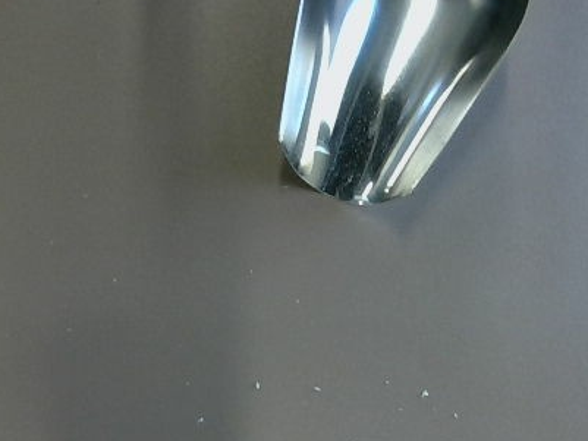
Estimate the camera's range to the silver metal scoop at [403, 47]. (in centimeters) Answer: 31.5
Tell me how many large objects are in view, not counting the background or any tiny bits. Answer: There is one large object in view.
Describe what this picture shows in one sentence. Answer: A shiny, curved metal scoop extends in from the top edge over a plain grey surface dotted with a few tiny pale specks.
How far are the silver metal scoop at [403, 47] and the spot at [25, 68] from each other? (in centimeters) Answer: 18.5
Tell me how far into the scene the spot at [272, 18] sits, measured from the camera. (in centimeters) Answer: 34.0
